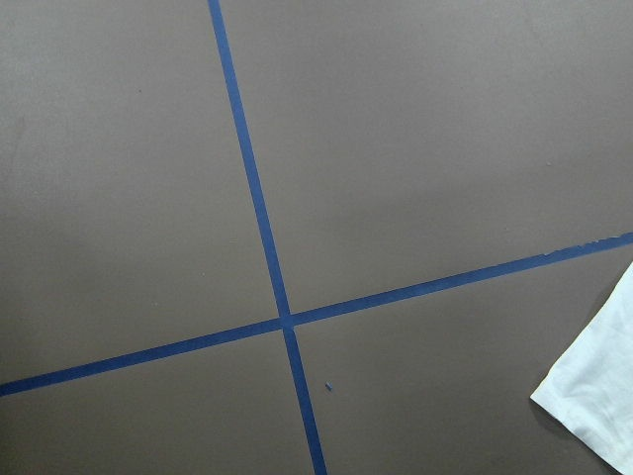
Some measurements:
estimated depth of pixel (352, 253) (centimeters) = 40.3
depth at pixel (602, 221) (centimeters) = 40.5
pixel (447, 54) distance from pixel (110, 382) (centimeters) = 41.5
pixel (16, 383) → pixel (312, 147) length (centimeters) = 32.6
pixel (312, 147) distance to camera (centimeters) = 41.1
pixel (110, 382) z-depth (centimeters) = 39.2
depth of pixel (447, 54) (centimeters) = 41.9
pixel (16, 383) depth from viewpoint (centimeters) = 39.2
